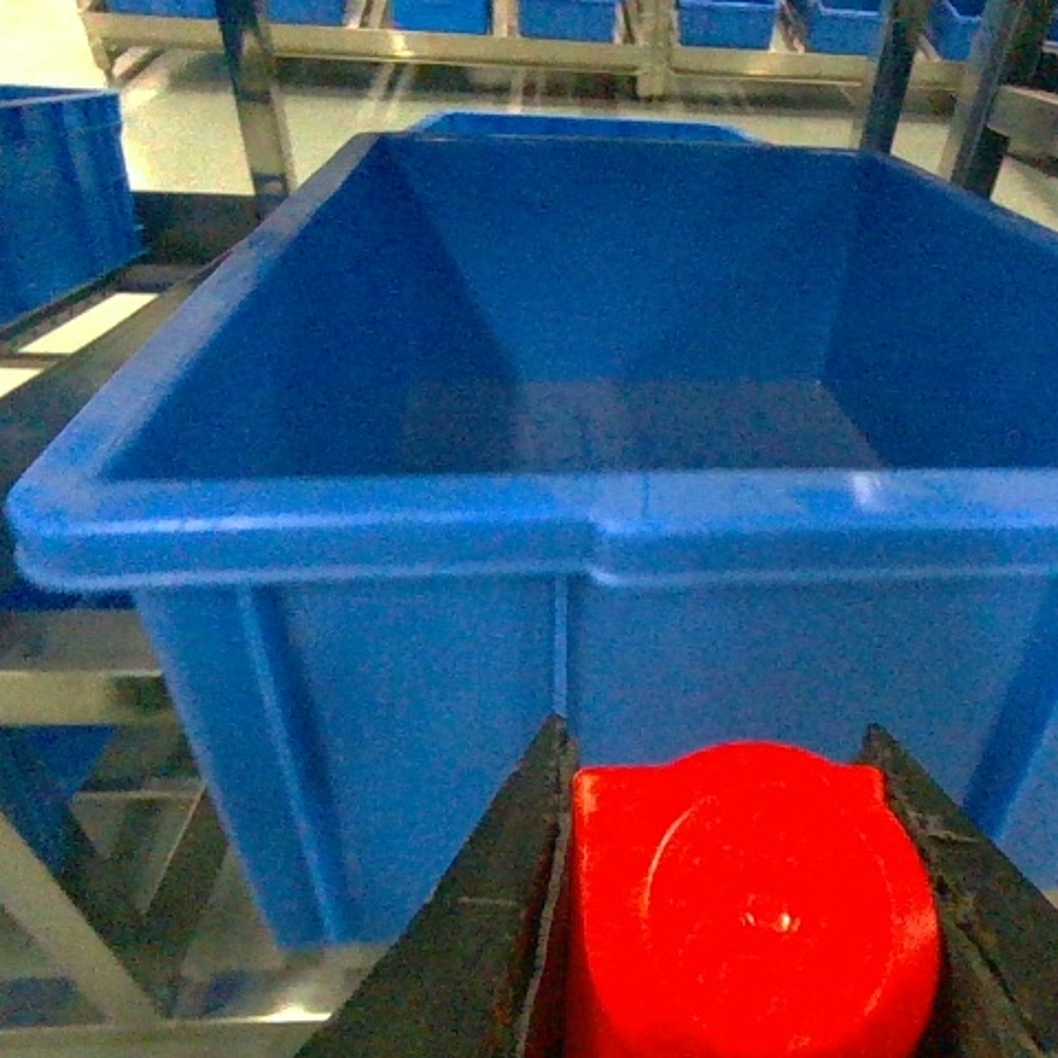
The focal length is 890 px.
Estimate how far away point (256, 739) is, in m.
0.214
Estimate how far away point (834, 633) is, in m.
0.211
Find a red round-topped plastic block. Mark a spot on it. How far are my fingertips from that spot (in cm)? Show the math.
Where the fingertips would meet: pixel (708, 747), depth ≈ 10.1 cm
Red round-topped plastic block: pixel (750, 913), depth ≈ 6.7 cm
Ahead = object depth − fingertip depth = 6.7 − 10.1 = -3.4 cm
Right of the fingertips ≈ 0.0 cm
Down from the fingertips ≈ 0.5 cm
Straight-line distance = √(ahead² + right² + down²) = √((-3.4)² + 0.0² + 0.5²) = 3.4 cm
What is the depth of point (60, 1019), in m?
0.661
